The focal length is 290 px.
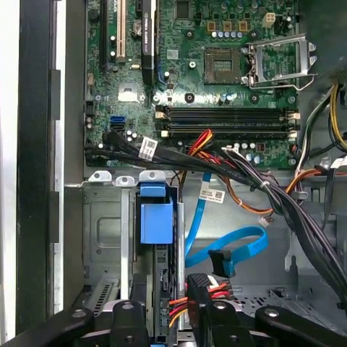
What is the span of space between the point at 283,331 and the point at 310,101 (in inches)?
12.38

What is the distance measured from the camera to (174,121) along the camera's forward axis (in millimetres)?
325

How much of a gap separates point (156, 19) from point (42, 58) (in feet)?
0.451

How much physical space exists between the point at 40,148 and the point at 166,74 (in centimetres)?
19.7

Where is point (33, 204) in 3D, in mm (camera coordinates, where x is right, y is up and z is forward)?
(-84, -18, 165)

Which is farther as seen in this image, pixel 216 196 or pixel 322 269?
pixel 216 196

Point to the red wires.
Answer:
[218,290]

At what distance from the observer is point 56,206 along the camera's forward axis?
0.561 feet

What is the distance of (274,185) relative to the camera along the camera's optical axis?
27.9 centimetres

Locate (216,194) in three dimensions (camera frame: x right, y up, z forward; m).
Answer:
(0.042, -0.021, 0.291)

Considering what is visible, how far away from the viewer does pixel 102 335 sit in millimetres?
99

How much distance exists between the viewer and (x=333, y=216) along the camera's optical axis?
0.344 m

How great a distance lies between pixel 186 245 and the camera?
0.909 ft

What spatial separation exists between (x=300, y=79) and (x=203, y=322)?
29.5 cm

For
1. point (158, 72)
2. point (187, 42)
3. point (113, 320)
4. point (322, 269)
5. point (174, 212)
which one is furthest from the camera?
point (187, 42)

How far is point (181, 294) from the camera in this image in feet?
0.641

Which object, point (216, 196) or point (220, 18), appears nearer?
point (216, 196)

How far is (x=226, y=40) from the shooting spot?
340 mm
